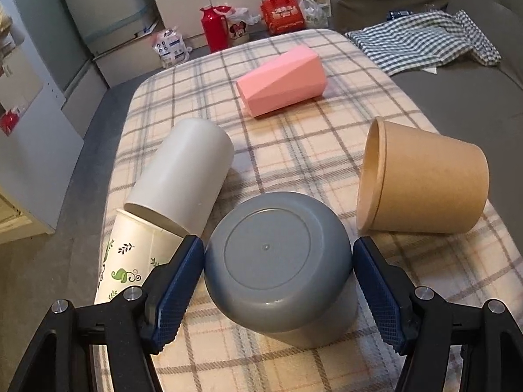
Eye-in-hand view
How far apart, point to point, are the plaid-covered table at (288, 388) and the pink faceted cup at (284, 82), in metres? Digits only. 0.29
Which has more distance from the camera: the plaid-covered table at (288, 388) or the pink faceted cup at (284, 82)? pink faceted cup
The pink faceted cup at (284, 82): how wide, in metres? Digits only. 0.06
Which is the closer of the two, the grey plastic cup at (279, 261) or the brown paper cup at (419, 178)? grey plastic cup
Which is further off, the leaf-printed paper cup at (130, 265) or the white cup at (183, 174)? white cup
